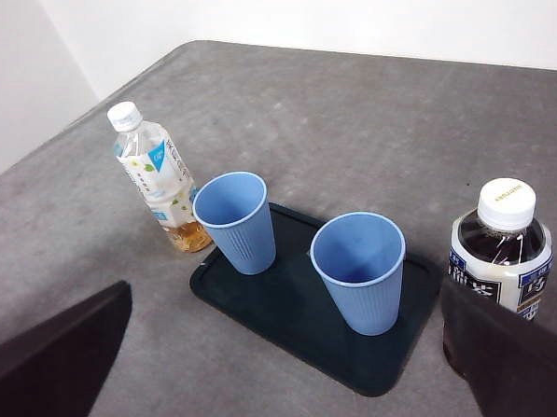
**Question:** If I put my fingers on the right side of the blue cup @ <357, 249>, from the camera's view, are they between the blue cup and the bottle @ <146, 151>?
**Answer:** no

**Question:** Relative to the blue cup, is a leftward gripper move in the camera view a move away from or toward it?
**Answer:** away from

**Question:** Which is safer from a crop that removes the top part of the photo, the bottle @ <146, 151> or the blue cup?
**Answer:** the blue cup

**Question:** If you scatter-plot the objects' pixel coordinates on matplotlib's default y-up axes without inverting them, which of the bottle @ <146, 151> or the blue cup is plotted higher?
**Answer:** the blue cup

